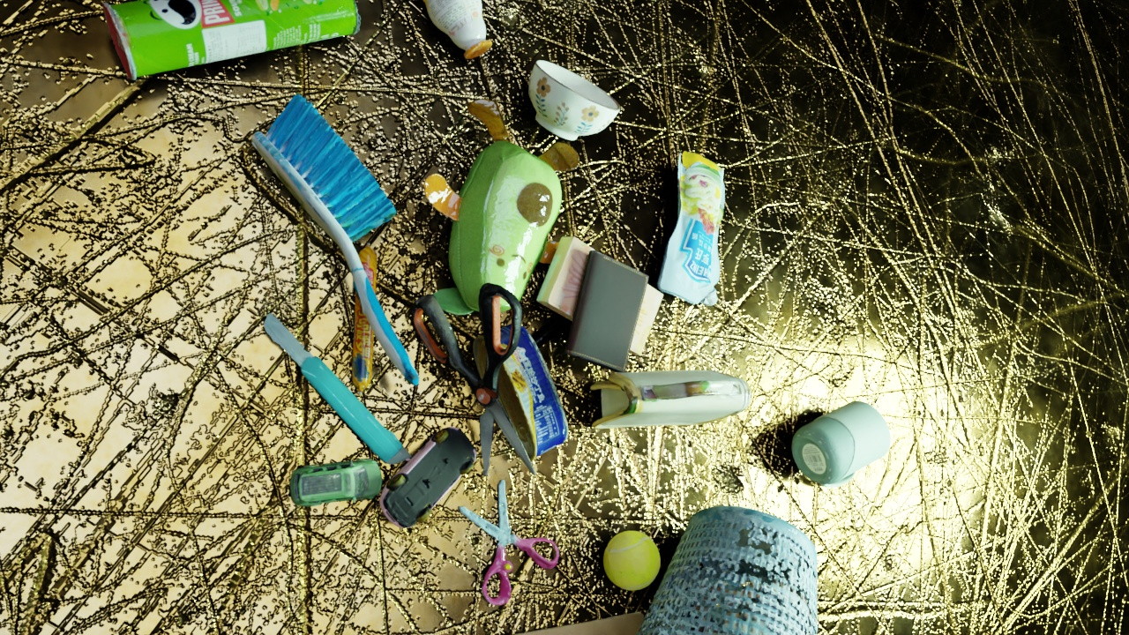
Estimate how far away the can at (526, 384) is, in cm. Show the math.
Edges: (480, 336), (540, 455)
Physical size ≈ 14.8 cm
Apparent size = √((540 − 480)² + (455 − 336)²) = 133 px
Focal length ≈ 810 px
Depth = focal length × physical size / apparent size = 810 × 14.8 / 133 = 90.1 cm
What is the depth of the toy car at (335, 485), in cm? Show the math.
Edges: (290, 488), (382, 477)
Physical size ≈ 9.4 cm
Apparent size = √((382 − 290)² + (488 − 477)²) = 93 px
Depth = focal length × physical size / apparent size = 810 × 9.4 / 93 = 81.9 cm
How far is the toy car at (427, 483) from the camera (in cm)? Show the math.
Edges: (467, 436), (386, 517)
Physical size ≈ 12.1 cm
Apparent size = √((467 − 386)² + (517 − 436)²) = 115 px
Depth = focal length × physical size / apparent size = 810 × 12.1 / 115 = 85.2 cm
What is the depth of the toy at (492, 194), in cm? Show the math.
Edges: (476, 100), (476, 311)
Physical size ≈ 23.7 cm
Apparent size = 311 − 100 = 211 px
Depth = focal length × physical size / apparent size = 810 × 23.7 / 211 = 91.0 cm
